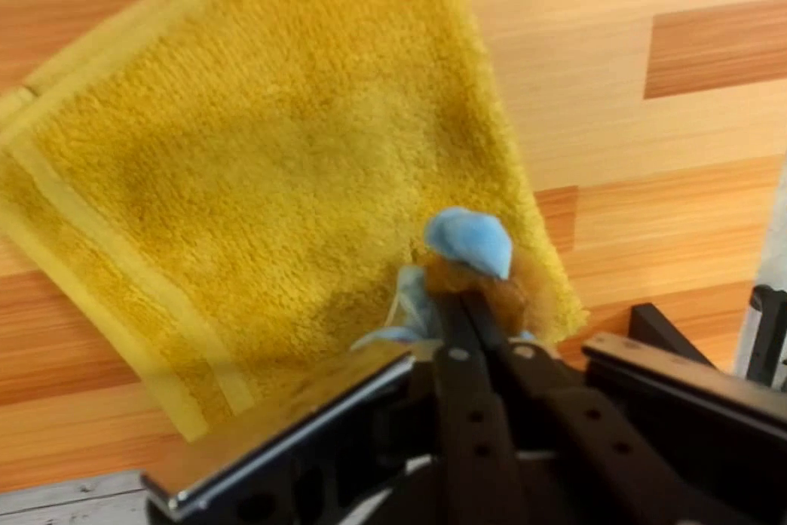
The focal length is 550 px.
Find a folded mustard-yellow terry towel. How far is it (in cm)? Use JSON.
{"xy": [301, 189], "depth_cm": 19.8}
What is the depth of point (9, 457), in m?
0.25
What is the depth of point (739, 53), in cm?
20.5
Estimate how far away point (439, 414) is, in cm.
10.7
